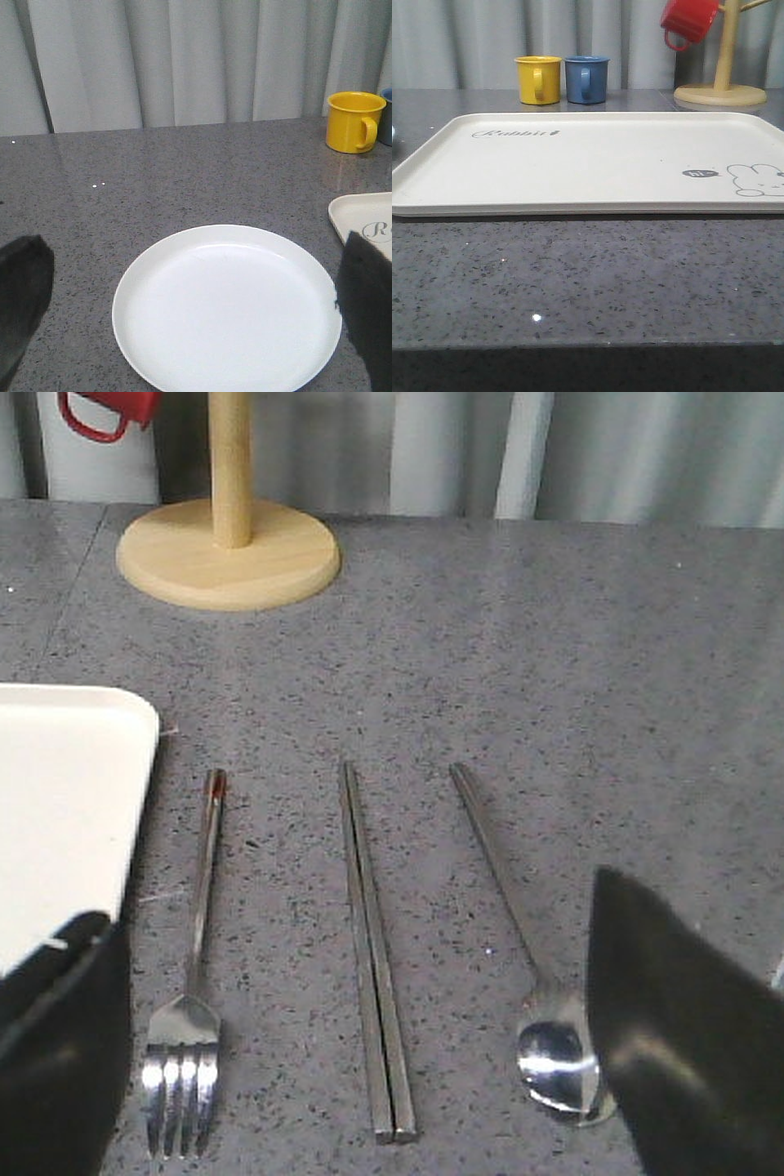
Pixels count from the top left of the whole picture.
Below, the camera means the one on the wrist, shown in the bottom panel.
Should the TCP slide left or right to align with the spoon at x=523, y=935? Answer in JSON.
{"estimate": "right"}
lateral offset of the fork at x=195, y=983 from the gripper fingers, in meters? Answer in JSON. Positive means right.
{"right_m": -0.061}
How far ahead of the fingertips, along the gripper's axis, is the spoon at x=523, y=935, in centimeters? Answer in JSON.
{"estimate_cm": 20.3}
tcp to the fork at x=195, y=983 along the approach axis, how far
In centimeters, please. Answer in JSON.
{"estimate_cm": 17.5}
